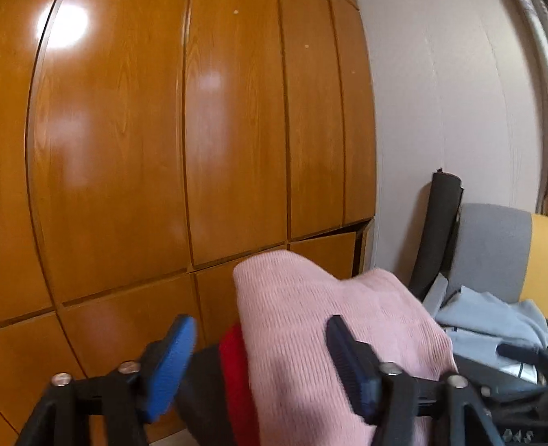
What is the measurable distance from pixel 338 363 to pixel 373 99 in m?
1.502

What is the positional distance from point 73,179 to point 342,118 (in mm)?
1036

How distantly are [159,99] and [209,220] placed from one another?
351mm

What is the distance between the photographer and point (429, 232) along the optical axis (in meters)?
1.014

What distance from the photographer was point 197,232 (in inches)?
25.43

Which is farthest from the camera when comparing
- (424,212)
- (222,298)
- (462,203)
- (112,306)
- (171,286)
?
(424,212)

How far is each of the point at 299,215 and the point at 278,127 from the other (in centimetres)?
32.4

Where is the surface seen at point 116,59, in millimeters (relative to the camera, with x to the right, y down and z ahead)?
(-358, -403, 411)

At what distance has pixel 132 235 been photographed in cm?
52.8

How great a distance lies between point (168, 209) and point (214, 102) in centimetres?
31.7

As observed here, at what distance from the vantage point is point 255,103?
0.713 meters

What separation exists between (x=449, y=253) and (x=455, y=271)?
0.083 metres

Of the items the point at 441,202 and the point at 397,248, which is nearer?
the point at 441,202

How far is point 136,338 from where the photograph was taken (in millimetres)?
547

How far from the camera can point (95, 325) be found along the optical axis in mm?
466

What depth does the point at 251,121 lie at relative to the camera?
714mm

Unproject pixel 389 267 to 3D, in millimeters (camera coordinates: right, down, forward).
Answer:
(684, 245, 1340)

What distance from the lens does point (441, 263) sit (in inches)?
36.89

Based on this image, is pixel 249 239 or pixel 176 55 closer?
pixel 176 55

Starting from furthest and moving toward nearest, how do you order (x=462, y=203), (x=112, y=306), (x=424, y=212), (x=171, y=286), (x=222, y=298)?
1. (x=424, y=212)
2. (x=462, y=203)
3. (x=222, y=298)
4. (x=171, y=286)
5. (x=112, y=306)

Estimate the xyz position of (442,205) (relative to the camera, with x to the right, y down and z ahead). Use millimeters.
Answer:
(779, -99, 969)

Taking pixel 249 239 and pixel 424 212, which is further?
pixel 424 212

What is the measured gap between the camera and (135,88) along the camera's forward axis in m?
0.467
